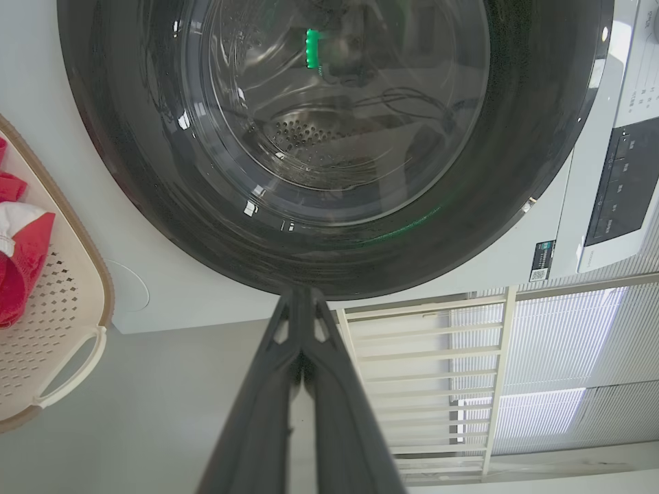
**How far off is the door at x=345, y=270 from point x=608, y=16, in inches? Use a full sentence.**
Taking depth into account, point x=608, y=16 and the door at x=345, y=270 are 13.6 inches apart.

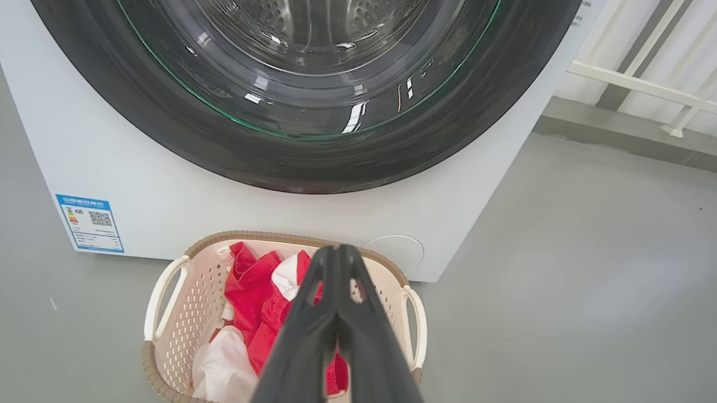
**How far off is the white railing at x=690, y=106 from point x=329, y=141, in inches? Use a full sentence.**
Taking depth into account, point x=329, y=141 and the white railing at x=690, y=106 are 65.5 inches apart.

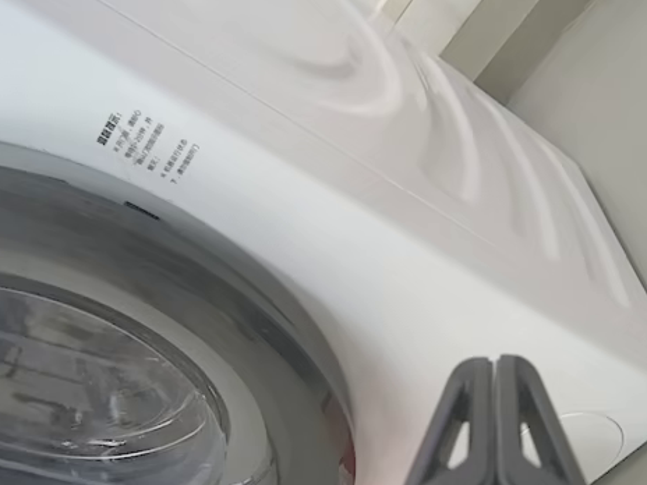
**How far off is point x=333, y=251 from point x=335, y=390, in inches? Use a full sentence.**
Taking depth into account, point x=335, y=390 and point x=333, y=251 are 4.0 inches apart.

